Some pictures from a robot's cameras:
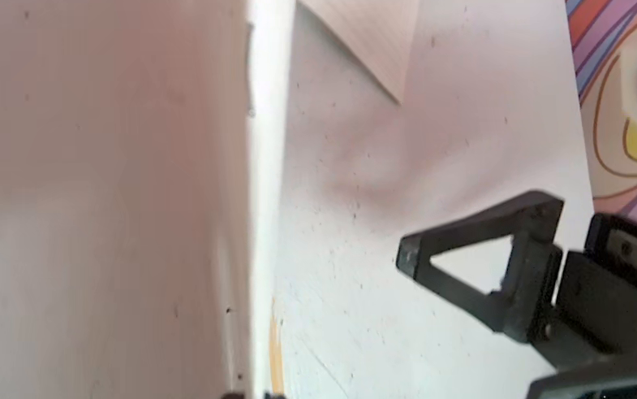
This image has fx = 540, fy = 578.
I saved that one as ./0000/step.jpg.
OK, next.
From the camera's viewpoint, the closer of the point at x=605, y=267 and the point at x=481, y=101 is the point at x=605, y=267.
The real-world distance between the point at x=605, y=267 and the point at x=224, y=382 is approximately 17.2 cm.
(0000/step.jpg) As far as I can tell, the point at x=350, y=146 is 30.6 cm from the camera.
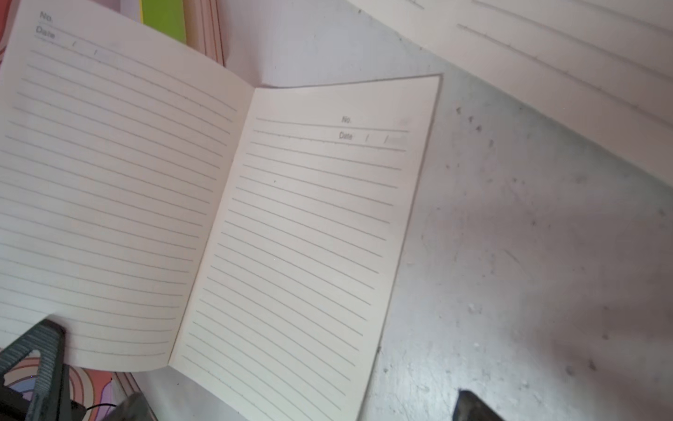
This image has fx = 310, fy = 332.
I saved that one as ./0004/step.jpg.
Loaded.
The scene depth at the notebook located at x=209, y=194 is 23.8 cm.
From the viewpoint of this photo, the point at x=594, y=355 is 10.7 cm away.
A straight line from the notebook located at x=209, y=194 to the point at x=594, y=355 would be 23.2 cm long.
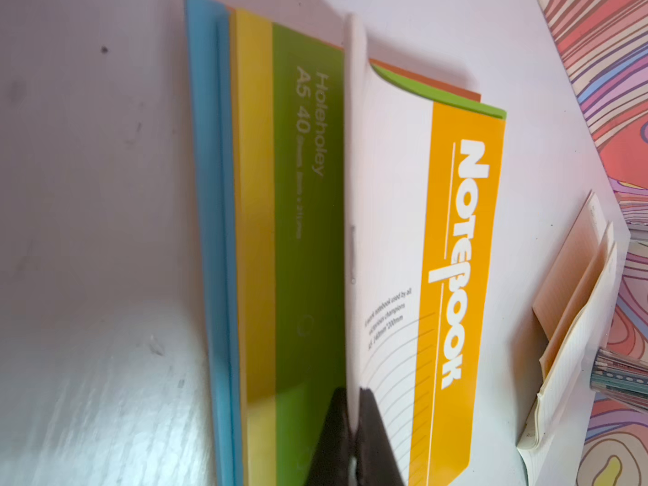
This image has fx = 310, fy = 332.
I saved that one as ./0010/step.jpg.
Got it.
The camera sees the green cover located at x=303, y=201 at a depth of 9.3 cm.
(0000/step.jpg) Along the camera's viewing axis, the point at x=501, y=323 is 27.7 cm out.
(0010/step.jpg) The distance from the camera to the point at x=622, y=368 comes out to 52.9 cm.
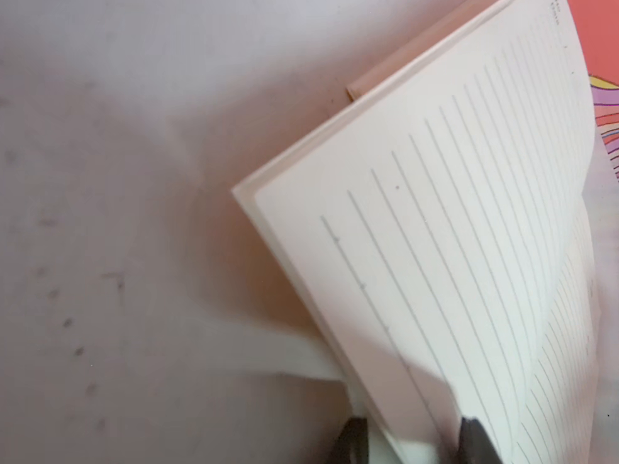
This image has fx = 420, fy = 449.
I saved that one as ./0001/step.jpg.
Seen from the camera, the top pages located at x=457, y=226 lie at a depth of 11.0 cm.
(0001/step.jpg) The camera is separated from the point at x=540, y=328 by 15.4 cm.
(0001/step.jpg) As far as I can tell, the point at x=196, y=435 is 7.7 cm from the camera.
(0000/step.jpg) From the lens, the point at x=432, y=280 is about 26.1 cm away.
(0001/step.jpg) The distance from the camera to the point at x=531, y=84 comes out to 15.3 cm.
